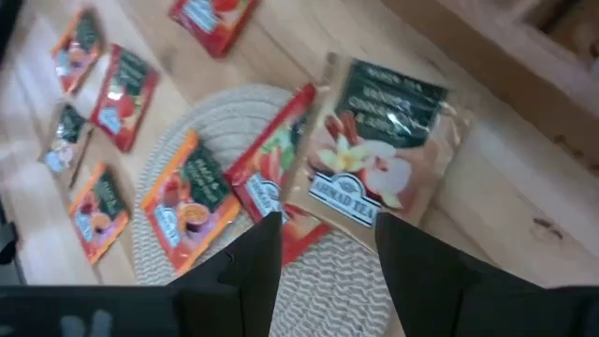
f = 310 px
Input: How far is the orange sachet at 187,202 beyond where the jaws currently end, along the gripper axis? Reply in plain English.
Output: Projected onto the approach axis, the distance from the fingertips to the orange sachet at 187,202 comes to 0.081 metres.
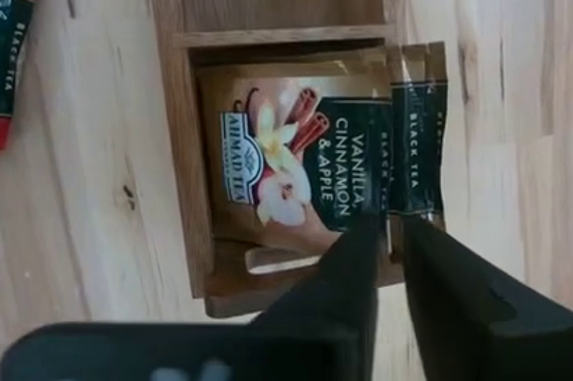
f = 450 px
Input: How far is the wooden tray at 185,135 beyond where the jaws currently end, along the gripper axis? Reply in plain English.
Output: Projected onto the approach axis, the distance from the fingertips to the wooden tray at 185,135 comes to 0.036 metres.
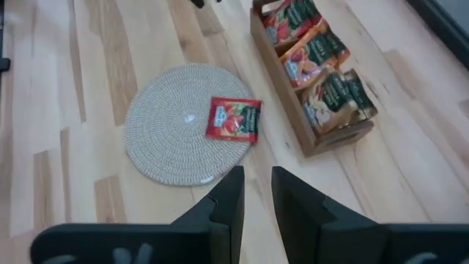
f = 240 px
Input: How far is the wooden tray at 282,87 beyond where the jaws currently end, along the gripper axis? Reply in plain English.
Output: Projected onto the approach axis, the distance from the fingertips to the wooden tray at 282,87 comes to 0.241 metres.
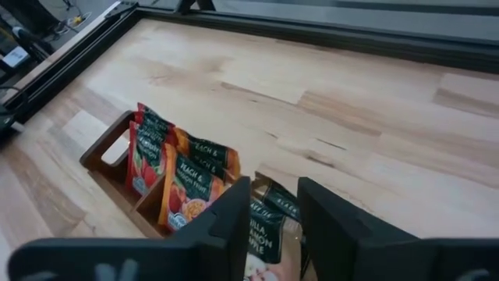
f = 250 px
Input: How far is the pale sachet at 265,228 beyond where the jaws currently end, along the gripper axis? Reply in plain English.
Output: Projected onto the approach axis, the distance from the fingertips to the pale sachet at 265,228 comes to 0.024 metres.
